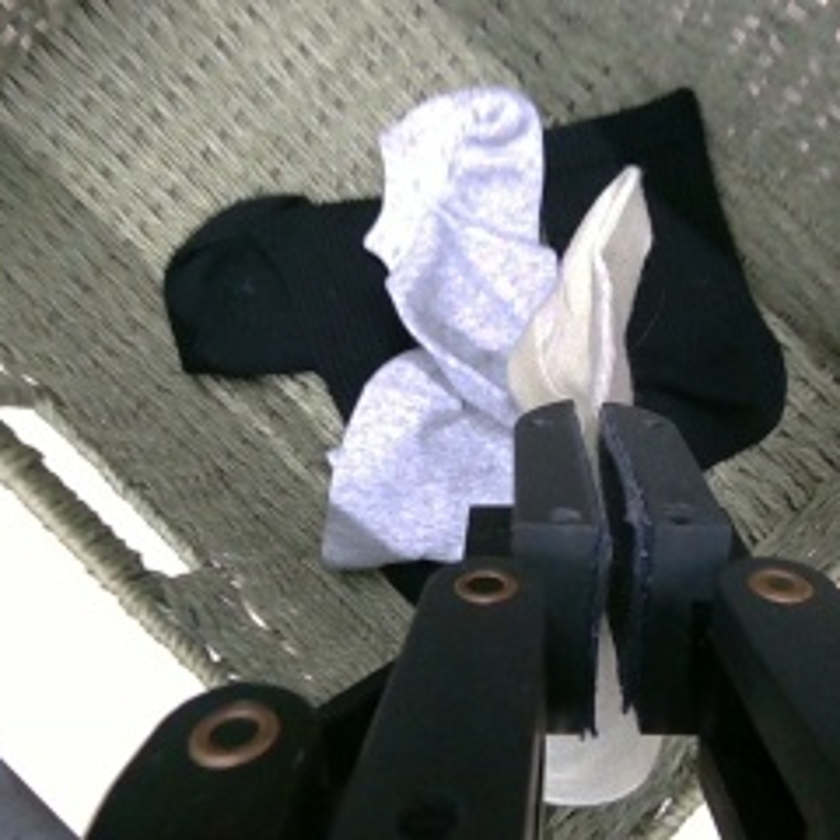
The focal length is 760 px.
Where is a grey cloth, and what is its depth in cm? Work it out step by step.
Position in the image: (421, 460)
Edge pixels: (412, 556), (488, 90)
Apparent size = sqrt((488 - 412)^2 + (556 - 90)^2) = 472 px
Real size: about 18.5 cm
Depth = focal length * real size / apparent size = 760 * 18.5 / 472 = 29.8 cm
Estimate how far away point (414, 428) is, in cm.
28.9
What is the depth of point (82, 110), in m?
0.328
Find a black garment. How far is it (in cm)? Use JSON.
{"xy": [278, 295], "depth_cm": 31.2}
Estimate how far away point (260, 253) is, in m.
0.312
